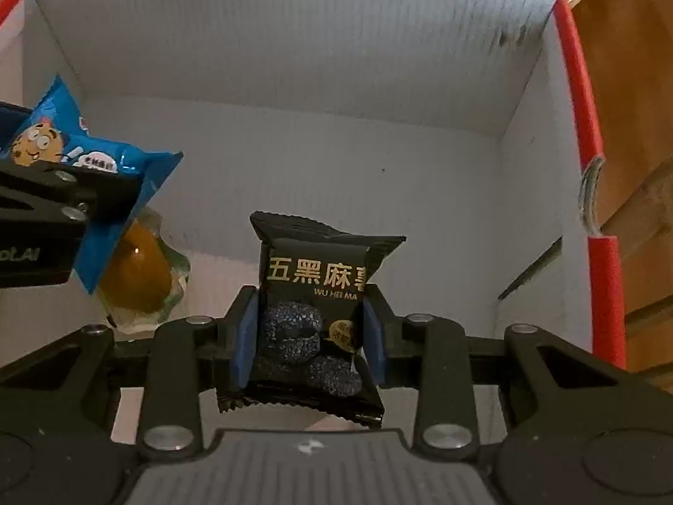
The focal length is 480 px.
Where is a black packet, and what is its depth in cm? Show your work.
Pixel: (315, 269)
Edge pixels: (301, 405), (323, 223)
Size in pixels = sqrt((323 - 301)**2 + (405 - 223)**2) = 183 px
Physical size ~ 5.3 cm
Depth = focal length * physical size / size in pixels = 480 * 5.3 / 183 = 13.9 cm
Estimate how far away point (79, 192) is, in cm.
12.7
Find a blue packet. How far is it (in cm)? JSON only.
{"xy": [54, 134], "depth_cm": 16.2}
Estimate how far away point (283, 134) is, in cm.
26.5
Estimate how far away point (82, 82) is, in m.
0.279
